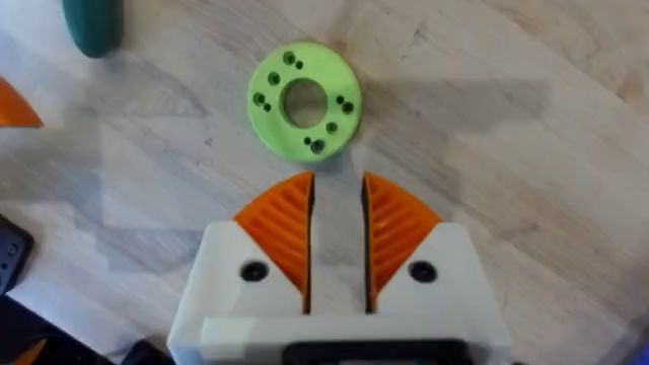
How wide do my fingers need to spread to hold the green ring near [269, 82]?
8.8 centimeters
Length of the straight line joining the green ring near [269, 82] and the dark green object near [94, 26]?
13.5 centimeters
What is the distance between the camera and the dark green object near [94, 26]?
27.5 centimeters
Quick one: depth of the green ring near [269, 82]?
28.2 centimeters
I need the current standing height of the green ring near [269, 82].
2.1 centimeters
